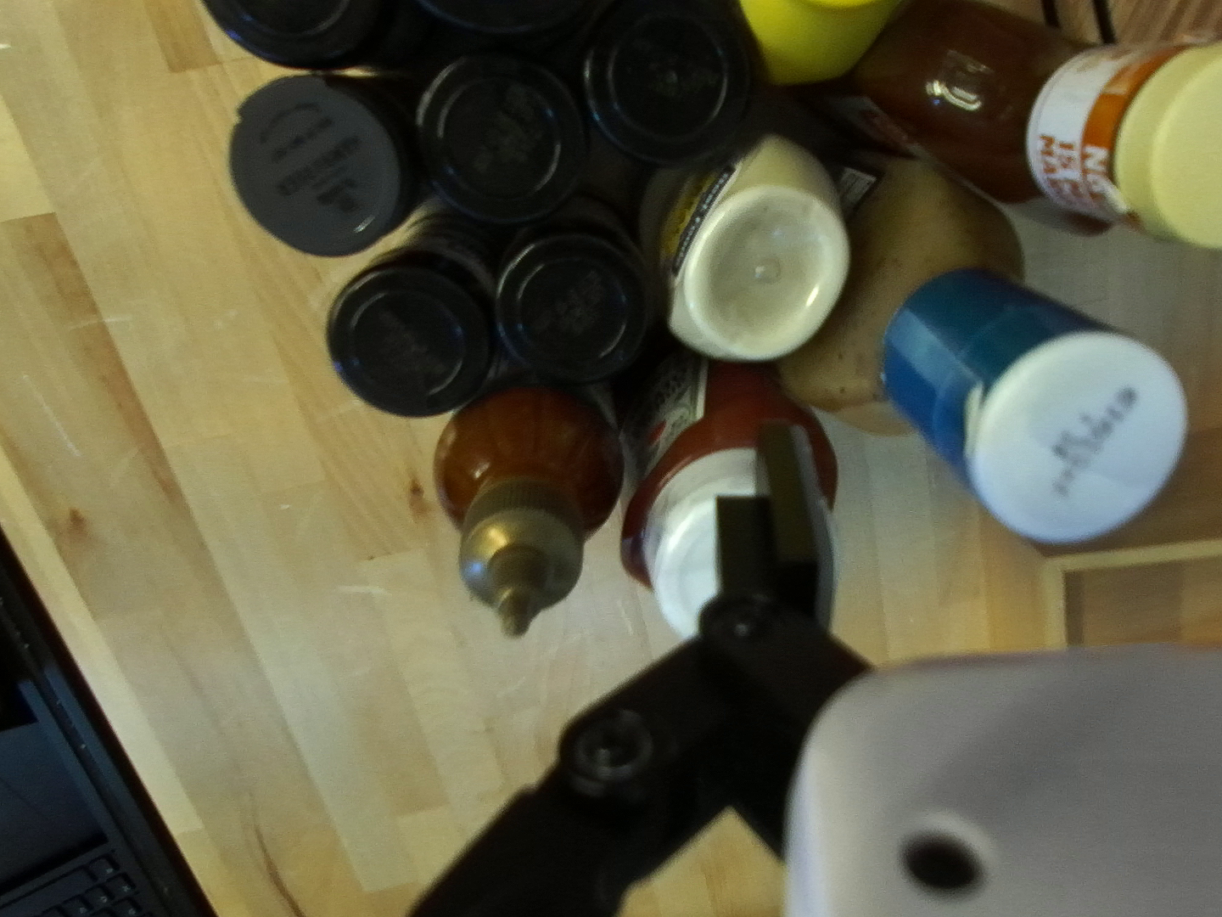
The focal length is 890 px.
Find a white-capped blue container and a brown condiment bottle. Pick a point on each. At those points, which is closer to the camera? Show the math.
White-capped blue container: at (1041, 399), depth ~ 16.1 cm
Brown condiment bottle: at (526, 459), depth ~ 24.3 cm
Comparison: 16.1 < 24.3
Answer: white-capped blue container
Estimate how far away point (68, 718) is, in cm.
39.6
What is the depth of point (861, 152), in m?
0.278
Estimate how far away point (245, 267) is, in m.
0.334
